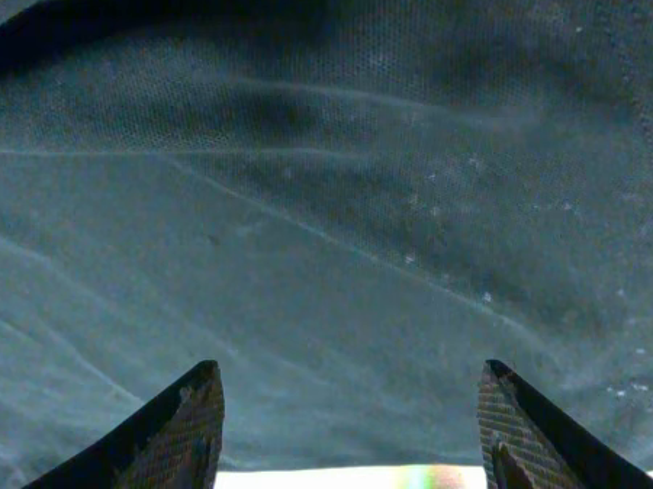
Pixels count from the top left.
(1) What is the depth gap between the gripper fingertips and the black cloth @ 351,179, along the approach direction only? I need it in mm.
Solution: The black cloth @ 351,179: 52mm.
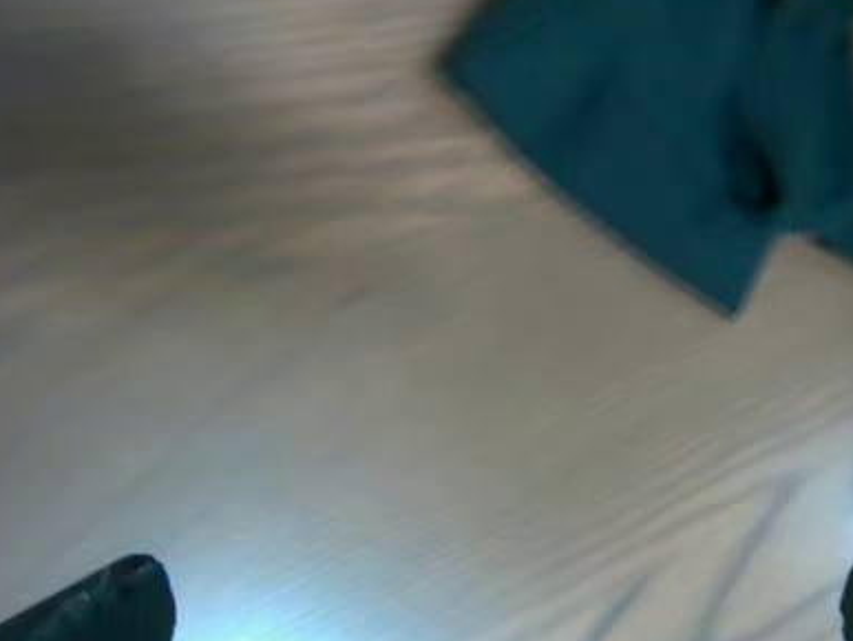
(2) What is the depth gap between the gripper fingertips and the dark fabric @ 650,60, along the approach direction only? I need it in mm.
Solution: The dark fabric @ 650,60: 301mm.
